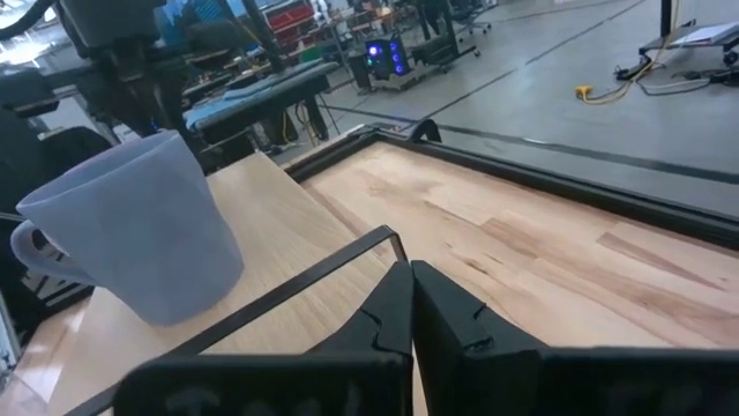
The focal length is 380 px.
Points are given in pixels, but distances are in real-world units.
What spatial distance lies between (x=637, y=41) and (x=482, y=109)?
5.090 feet

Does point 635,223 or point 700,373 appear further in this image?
point 635,223

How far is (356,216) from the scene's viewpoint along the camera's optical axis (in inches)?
22.65

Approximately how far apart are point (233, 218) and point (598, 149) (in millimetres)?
2316

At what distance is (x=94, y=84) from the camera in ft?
0.941

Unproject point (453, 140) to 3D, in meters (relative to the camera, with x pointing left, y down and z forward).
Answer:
(-0.640, -0.544, 2.930)

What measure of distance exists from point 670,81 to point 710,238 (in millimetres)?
2946

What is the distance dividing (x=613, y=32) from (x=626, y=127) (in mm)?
2180

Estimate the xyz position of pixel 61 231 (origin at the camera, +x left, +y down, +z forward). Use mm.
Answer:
(150, 10, 180)

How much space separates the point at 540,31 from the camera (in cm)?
462.9

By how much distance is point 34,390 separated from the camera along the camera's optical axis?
0.473m

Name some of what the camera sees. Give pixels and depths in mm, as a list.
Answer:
- blue-grey mug [132,231]: 188 mm

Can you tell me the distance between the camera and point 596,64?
10.531 feet

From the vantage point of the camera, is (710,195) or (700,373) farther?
(710,195)

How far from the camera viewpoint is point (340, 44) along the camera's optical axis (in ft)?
15.874

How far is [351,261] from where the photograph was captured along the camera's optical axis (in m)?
0.169

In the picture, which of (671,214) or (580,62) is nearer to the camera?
(671,214)

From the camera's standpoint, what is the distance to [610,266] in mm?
335
